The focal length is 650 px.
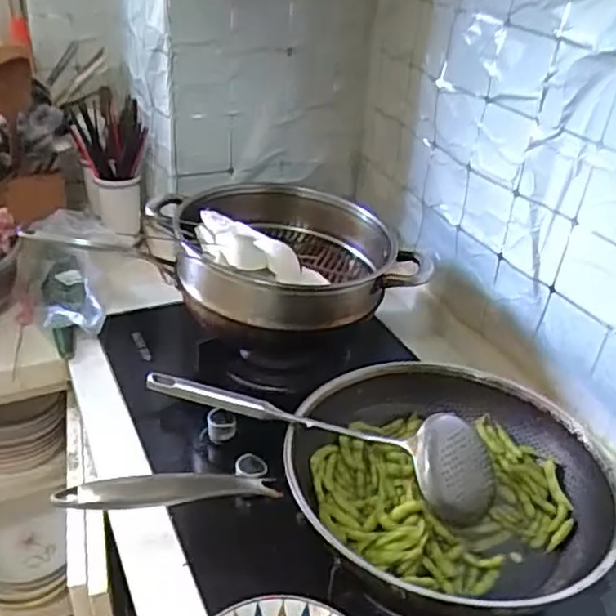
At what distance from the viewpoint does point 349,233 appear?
3.432ft

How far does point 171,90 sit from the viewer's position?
1047 mm

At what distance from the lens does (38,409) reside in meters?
1.21

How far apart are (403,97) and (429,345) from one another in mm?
435

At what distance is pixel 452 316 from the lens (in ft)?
3.60

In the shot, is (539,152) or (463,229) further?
(463,229)

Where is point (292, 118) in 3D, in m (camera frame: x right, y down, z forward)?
(-0.027, -0.338, 1.157)

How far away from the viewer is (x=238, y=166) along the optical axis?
3.968ft

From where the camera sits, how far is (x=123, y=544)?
0.71 metres

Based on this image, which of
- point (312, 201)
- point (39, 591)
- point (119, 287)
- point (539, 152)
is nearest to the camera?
point (539, 152)

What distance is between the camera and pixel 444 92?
100.8 cm

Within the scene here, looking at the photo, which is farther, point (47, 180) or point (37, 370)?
point (47, 180)

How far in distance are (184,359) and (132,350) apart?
11.3cm

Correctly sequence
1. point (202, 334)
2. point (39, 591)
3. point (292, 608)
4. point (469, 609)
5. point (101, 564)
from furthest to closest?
point (39, 591)
point (202, 334)
point (101, 564)
point (292, 608)
point (469, 609)

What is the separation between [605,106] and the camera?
0.77 m

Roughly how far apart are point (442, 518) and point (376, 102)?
766mm

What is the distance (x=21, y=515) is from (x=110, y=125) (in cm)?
81.8

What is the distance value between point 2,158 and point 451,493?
3.388 ft

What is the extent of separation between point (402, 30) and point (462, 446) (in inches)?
27.15

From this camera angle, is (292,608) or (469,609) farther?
(292,608)

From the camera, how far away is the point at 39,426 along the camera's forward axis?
1.23 metres

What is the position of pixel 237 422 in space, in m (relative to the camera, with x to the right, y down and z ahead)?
(-0.092, 0.149, 0.844)

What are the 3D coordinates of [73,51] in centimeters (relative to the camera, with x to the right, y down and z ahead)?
(-50.5, -55.1, 139.8)
